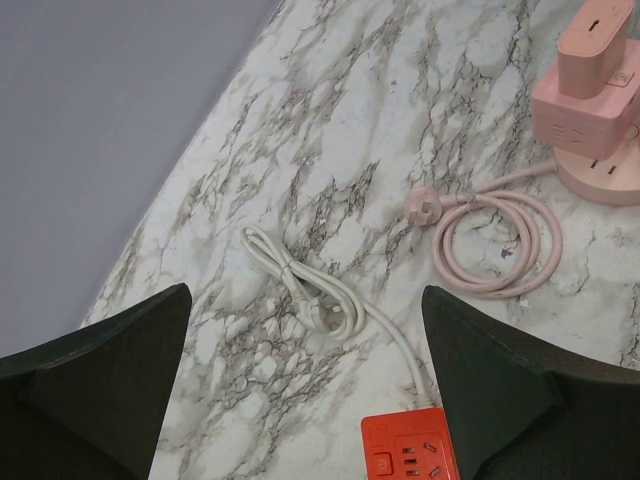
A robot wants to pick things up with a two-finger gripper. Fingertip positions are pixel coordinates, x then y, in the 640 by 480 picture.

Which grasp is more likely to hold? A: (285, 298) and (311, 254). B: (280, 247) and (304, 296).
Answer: A

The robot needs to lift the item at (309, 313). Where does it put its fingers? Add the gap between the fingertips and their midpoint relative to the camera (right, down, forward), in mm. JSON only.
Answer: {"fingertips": [[288, 297], [320, 258]], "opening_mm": 55, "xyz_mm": [-21, 36, 428]}

